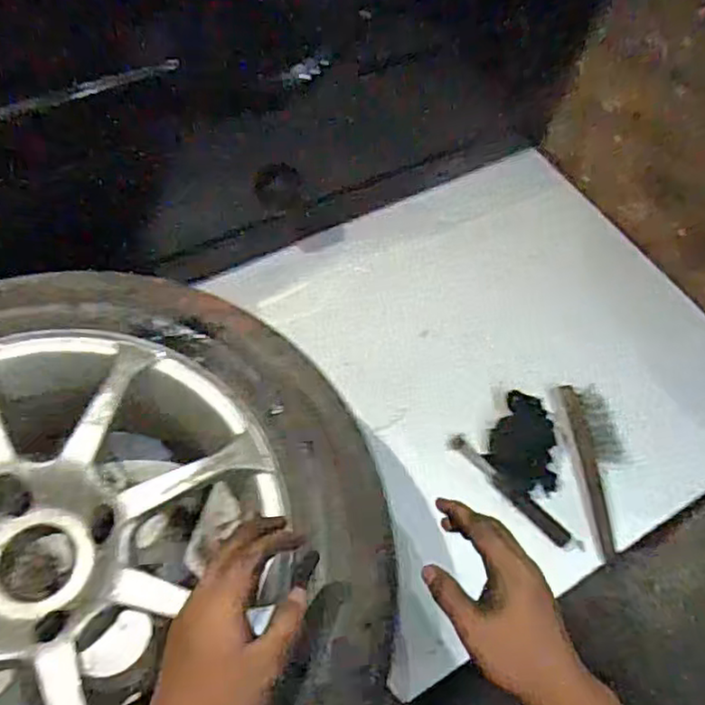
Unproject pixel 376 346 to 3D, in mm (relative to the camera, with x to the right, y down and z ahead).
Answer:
(31, -8, 873)

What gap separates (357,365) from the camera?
0.855 meters

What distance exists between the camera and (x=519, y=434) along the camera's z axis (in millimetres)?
782

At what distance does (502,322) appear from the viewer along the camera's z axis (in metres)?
0.880

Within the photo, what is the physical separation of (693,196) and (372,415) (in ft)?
1.636

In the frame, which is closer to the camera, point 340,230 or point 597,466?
point 597,466

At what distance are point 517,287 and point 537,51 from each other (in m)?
0.321

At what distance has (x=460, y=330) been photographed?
87.6 centimetres

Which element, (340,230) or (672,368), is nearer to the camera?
(672,368)

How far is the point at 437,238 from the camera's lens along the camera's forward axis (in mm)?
938

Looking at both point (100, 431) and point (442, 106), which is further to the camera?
point (442, 106)

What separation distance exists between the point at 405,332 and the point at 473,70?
0.381 meters

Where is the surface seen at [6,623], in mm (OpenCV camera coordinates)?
(-266, 209, 516)

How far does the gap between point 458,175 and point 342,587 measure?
659mm

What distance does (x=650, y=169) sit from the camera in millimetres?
886

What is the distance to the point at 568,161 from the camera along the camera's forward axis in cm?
96.3

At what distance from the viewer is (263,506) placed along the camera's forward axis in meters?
0.553

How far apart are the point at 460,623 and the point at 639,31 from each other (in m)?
0.734

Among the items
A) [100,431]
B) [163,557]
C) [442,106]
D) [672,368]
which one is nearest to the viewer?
[100,431]

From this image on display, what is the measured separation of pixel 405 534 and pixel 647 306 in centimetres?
45.2

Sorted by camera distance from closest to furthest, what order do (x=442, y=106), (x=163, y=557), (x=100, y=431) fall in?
(x=100, y=431), (x=163, y=557), (x=442, y=106)

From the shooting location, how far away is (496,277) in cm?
91.0

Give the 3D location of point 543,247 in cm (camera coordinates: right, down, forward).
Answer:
(26.5, -14.6, 92.8)
